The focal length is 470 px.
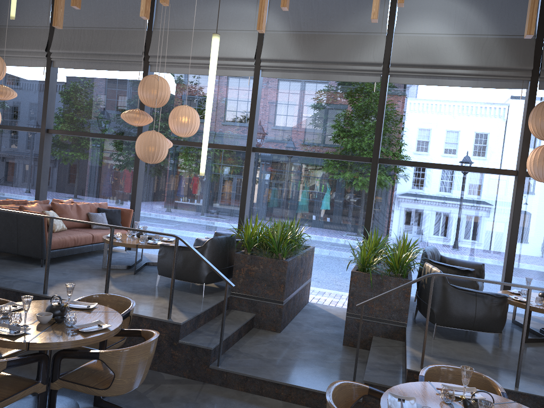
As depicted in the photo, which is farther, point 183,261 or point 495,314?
point 183,261

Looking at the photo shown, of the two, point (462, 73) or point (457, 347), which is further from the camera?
point (462, 73)

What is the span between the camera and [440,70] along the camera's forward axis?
6982 mm

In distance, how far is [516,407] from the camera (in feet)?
9.87

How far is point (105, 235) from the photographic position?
7.03 metres

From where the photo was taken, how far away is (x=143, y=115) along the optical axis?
6878 millimetres

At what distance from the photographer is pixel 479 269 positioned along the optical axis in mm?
6682

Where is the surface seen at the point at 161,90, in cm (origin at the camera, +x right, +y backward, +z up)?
(-160, -681, 165)

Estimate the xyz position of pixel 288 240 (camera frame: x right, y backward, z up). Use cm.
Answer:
(21, -594, -47)

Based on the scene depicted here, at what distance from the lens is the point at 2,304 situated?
416cm

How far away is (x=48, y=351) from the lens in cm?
371

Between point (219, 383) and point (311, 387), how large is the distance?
90 cm

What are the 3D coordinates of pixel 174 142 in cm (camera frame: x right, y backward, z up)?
(-171, -824, 108)

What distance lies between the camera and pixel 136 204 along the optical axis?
333 inches

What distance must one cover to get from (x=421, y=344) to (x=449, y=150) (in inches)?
792

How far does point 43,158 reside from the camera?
896 centimetres

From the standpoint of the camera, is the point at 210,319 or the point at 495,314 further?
the point at 210,319

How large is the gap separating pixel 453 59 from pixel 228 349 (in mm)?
5170

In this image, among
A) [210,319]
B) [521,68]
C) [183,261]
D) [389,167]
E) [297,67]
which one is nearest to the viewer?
[210,319]

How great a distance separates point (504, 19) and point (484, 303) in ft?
14.0

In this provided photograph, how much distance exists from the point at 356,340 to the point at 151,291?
2.54 m

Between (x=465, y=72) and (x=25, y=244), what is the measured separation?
666 centimetres

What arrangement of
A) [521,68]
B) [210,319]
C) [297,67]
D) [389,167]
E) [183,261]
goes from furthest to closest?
[389,167] > [297,67] > [521,68] > [183,261] > [210,319]
